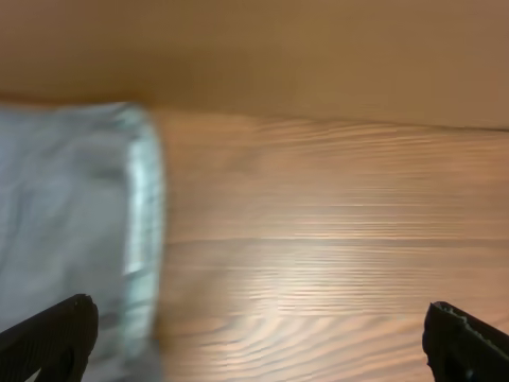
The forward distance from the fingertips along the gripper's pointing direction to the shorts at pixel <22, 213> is 20.7 centimetres.
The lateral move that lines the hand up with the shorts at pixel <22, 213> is 22.4 centimetres to the left.
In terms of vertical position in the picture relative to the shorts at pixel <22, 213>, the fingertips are further down.
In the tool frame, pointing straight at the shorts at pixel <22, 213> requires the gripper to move down.
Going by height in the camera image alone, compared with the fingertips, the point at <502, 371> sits lower.
